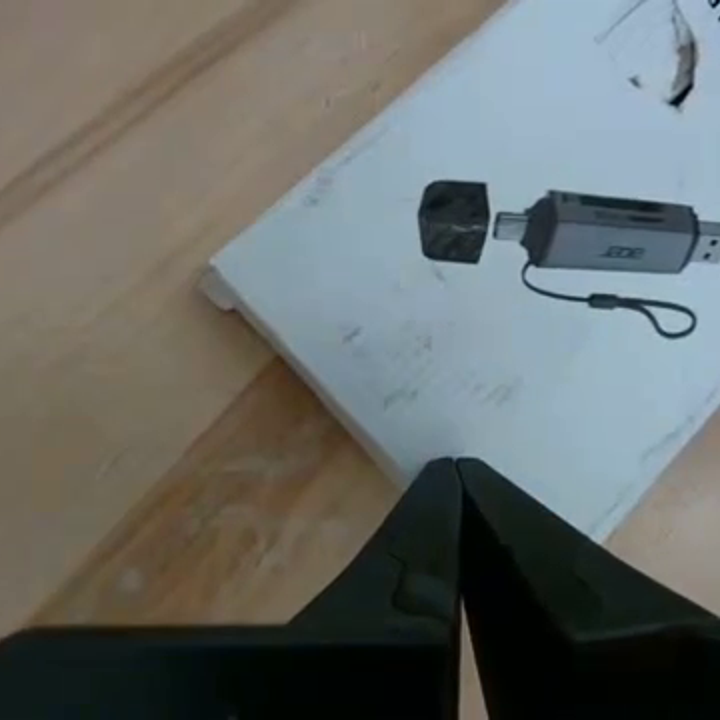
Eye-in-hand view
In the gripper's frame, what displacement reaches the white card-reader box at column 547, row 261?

15 mm right, 36 mm up, 5 mm forward

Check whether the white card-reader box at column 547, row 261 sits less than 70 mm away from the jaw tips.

yes

